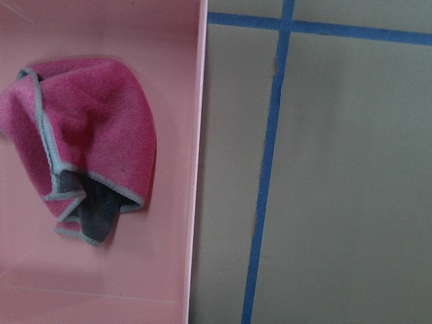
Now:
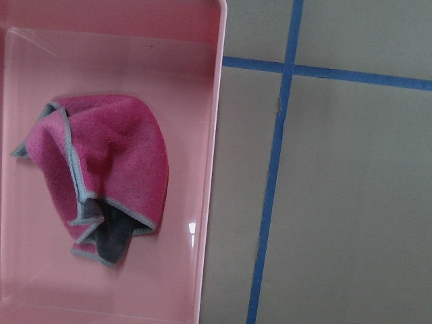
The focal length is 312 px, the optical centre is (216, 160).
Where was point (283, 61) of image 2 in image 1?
[279, 16]
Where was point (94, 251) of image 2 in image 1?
[79, 229]
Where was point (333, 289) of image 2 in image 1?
[335, 265]
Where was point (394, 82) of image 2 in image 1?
[403, 37]
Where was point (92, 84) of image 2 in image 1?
[69, 47]
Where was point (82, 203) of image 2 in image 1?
[57, 175]
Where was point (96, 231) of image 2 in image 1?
[80, 207]
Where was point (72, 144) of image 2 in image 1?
[44, 110]
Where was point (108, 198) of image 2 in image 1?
[91, 171]
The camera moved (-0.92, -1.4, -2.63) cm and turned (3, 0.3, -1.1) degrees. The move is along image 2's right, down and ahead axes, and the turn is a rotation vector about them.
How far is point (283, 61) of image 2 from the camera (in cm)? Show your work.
Same point in image 1: (279, 16)
Lens distortion: small
Corrected for the turn = (279, 16) rotated by (-3, -0.3, 1.1) degrees = (278, 37)
Parallax in y = 37 - 61 = -24 px
Pixels from centre = 37 - 160 = -123 px
Depth = (focal length · move down - pixels from centre · move ahead) / parallax = (312 · (-1.4) - (-123) · (-2.63)) / (-24) = (-436.8 - 323.49) / (-24) = -760.29 / (-24) = 31.7 cm
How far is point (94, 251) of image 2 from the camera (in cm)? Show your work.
Same point in image 1: (79, 229)
Lens distortion: small
Corrected for the turn = (79, 229) rotated by (-3, -0.3, 1.1) degrees = (74, 244)
Parallax in x = 74 - 94 = -20 px
Pixels from centre = 74 - 216 = -142 px
Depth = (focal length · move right - pixels from centre · move ahead) / parallax = (312 · (-0.92) - (-142) · (-2.63)) / (-20) = (-287.04 - 373.46) / (-20) = -660.5 / (-20) = 33.0 cm
